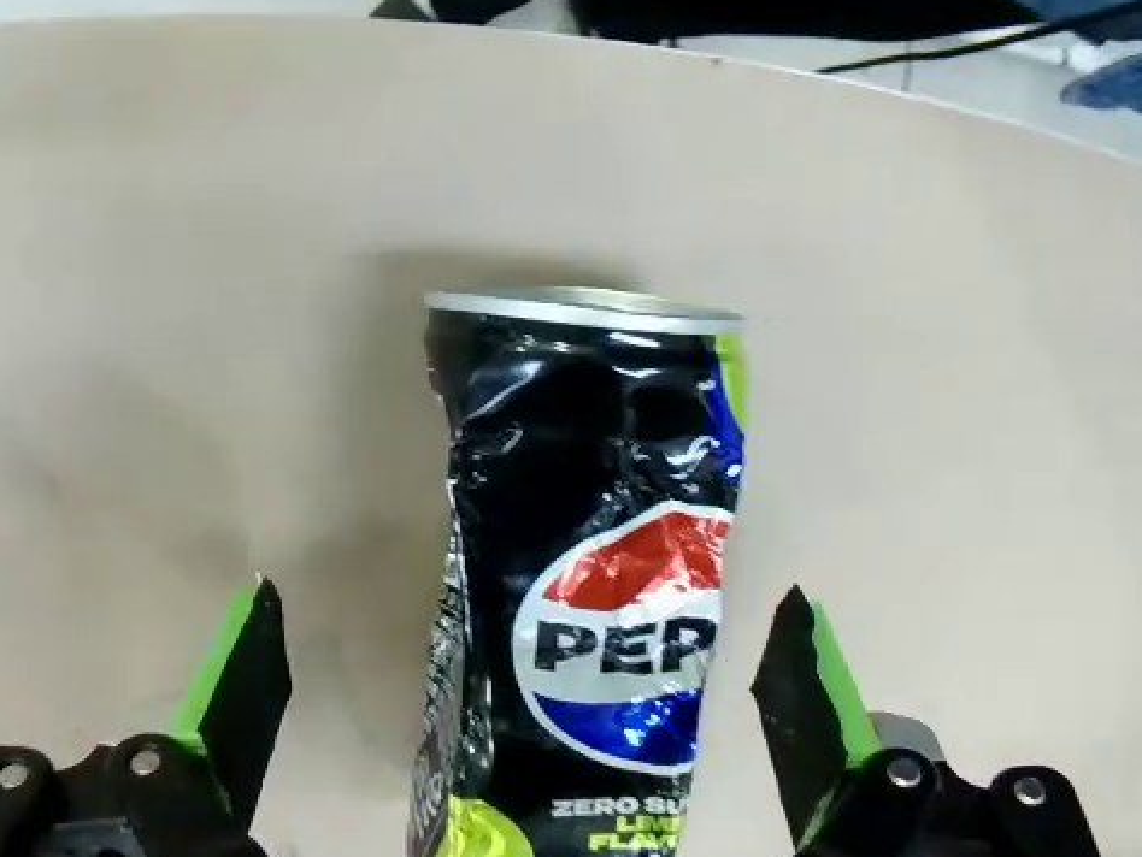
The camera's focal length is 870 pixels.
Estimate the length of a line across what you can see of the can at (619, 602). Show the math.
True size: about 4.3 cm
Edges: (440, 596), (720, 606)
Size in the image = sqrt((720 - 440)^2 + (606 - 596)^2) = 280 px
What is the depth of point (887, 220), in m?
0.176
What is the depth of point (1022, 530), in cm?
20.4
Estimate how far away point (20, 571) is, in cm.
15.1
